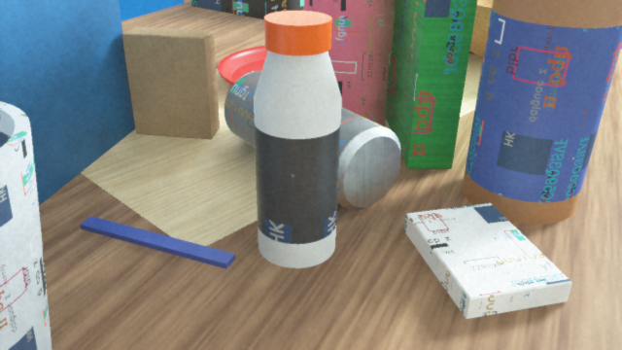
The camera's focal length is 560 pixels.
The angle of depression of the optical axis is 28°.
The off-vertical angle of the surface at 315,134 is 1°.
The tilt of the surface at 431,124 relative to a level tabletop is 90°.
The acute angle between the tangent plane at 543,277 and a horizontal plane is 0°.
